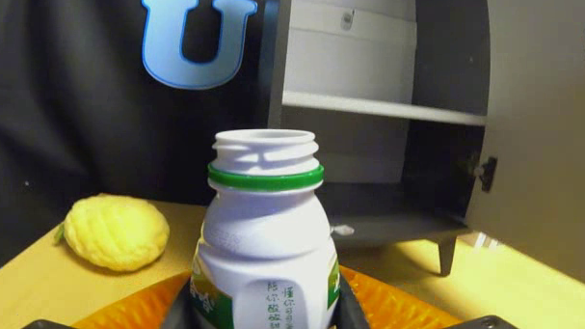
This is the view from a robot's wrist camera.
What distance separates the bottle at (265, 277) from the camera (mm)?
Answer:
Depth: 94mm.
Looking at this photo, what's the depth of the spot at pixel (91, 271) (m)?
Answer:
Somewhere near 0.411m.
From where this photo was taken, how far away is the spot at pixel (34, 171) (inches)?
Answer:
I'd estimate 26.5in.
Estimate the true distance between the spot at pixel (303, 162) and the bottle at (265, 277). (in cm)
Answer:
Roughly 4.4cm in a straight line.
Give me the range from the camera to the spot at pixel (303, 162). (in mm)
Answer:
Depth: 100mm.
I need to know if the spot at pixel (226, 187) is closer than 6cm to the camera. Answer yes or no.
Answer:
No.
